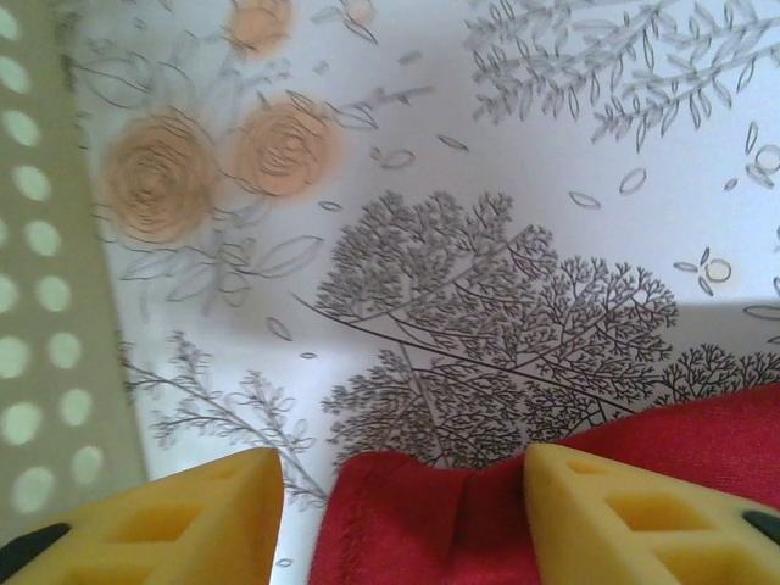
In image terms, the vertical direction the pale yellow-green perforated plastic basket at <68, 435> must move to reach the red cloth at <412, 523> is down.
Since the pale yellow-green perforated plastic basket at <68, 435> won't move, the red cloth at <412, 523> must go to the left in the image to meet it.
